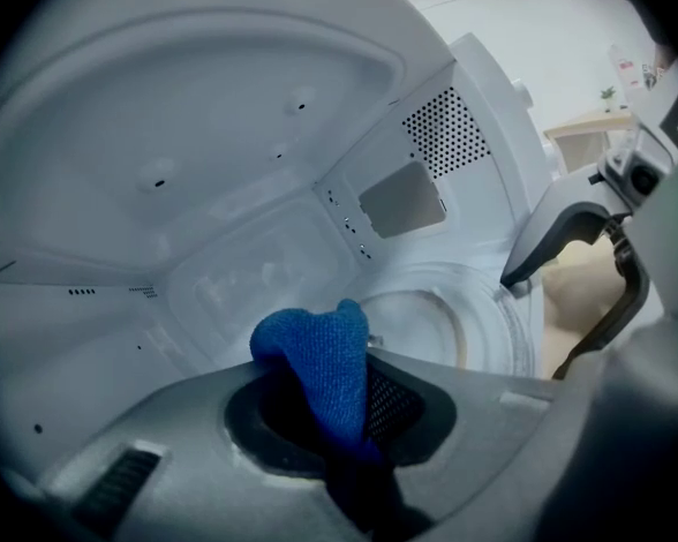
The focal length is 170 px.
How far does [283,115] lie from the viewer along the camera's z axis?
10.0cm

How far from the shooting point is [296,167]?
189 millimetres

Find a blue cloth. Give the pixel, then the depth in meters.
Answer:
[321,364], 0.069 meters

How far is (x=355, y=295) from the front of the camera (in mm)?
262

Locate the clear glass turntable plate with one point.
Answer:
(476, 318)

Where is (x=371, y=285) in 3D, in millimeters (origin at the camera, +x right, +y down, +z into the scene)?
(49, 22, 258)

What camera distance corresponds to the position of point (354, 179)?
210mm

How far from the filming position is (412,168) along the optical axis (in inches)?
6.01

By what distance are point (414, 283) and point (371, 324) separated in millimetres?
68

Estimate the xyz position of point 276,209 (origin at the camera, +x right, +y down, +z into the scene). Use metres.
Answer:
(-0.097, -0.095, 0.249)

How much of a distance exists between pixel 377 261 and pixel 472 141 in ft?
0.675

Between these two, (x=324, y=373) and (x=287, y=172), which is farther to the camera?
(x=287, y=172)

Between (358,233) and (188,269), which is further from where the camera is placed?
(358,233)

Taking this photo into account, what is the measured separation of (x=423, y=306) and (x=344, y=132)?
19.3 cm

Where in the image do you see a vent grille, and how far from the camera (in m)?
(444,134), 0.112 m

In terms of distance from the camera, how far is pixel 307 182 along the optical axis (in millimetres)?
236

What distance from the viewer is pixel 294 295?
0.274 metres

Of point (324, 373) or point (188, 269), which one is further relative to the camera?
point (188, 269)

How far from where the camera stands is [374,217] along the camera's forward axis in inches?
9.02

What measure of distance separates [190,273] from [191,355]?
0.333 ft
